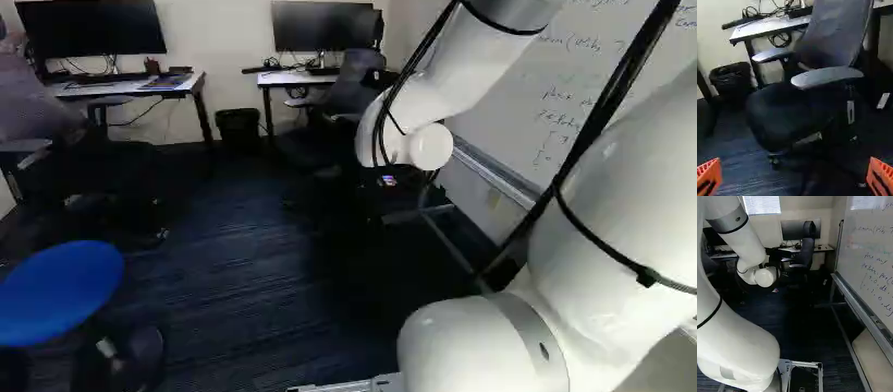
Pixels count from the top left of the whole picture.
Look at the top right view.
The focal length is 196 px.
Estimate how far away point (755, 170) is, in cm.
137.9
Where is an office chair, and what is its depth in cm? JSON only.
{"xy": [828, 54], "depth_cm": 87.0}
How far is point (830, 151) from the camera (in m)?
1.367
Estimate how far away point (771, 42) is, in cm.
179.0
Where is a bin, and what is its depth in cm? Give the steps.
Location: (731, 82)
Edges: (728, 65), (737, 106)
Size in the image = sqrt((737 - 728)**2 + (106 - 65)**2) = 42 px
Physical size ~ 41.3 cm
Distance = focal length * physical size / size in the image = 196 * 41.3 / 42 = 192.7 cm
